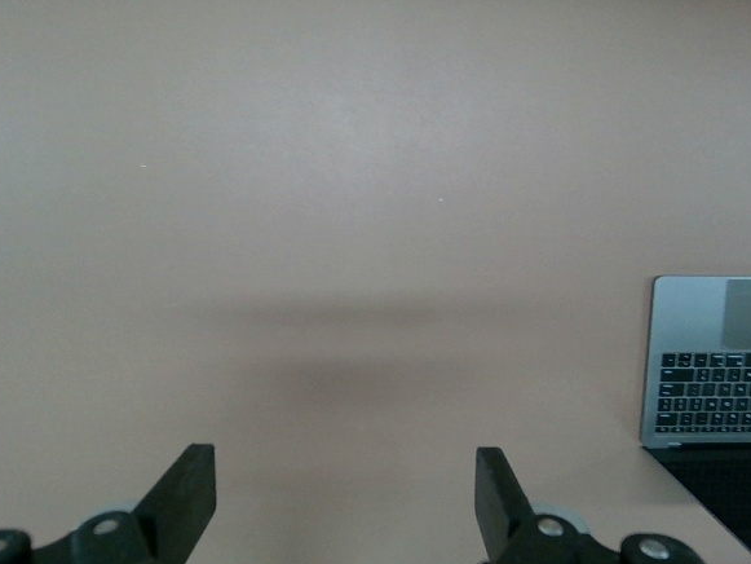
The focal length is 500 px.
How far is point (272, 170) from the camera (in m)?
0.55
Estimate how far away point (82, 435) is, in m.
0.59
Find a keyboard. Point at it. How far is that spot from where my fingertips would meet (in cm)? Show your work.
Where the fingertips would meet: pixel (346, 461), depth: about 16.4 cm
Keyboard: pixel (711, 392), depth: about 59.3 cm
Ahead = object depth - fingertip depth = 59.3 - 16.4 = 42.9 cm
Right of the fingertips: about 40.9 cm
Down from the fingertips: about 8.1 cm
Distance = sqrt(ahead^2 + right^2 + down^2) = sqrt(42.9^2 + 40.9^2 + 8.1^2) = 59.8 cm
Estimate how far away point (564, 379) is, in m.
0.59
